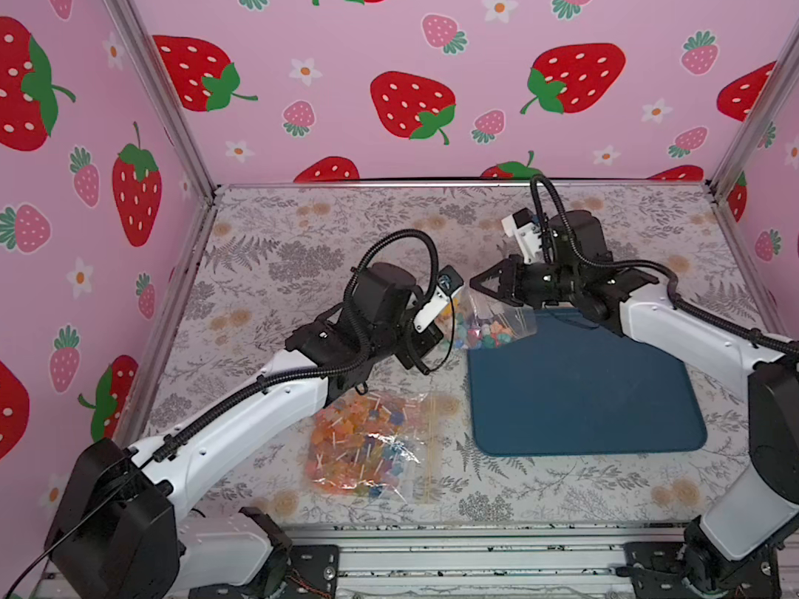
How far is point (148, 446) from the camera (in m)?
0.45
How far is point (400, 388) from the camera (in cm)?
93.6
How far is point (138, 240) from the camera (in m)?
1.00
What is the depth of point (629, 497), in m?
0.82
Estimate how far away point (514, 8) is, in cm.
96.8
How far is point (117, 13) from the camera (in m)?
0.91
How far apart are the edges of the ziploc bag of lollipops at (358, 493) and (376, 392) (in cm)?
15.5
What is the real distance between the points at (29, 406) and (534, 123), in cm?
99.5
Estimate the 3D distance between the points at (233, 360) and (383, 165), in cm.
54.2
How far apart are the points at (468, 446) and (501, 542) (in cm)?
14.5
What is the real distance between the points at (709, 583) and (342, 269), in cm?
78.0
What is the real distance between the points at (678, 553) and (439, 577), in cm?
34.1
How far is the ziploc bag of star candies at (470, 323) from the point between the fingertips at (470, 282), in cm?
11.0
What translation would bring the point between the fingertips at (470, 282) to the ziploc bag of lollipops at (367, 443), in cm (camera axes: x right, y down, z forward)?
-16.3, 25.7, 0.5
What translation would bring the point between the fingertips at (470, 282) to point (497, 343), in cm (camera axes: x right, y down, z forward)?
4.7, 10.5, 4.7
